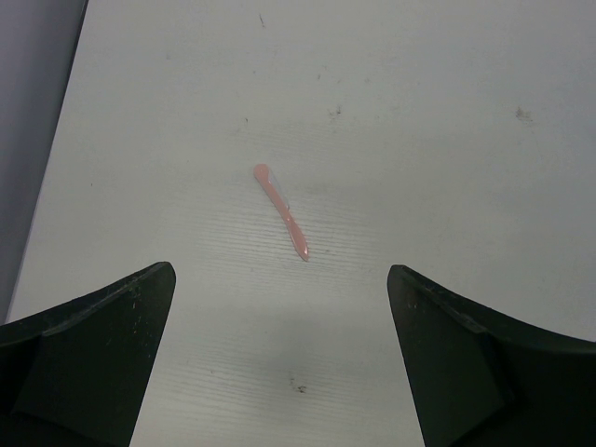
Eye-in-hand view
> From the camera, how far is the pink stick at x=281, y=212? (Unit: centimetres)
Approximately 35.7 cm.
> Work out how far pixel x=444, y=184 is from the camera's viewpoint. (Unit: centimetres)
Approximately 36.2 cm.
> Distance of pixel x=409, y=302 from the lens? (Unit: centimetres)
Approximately 12.5 cm.
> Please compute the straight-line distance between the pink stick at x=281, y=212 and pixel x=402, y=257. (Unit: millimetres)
Approximately 125 mm.
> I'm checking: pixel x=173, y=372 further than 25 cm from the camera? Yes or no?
Yes.
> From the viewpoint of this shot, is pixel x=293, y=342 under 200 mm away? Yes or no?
No.
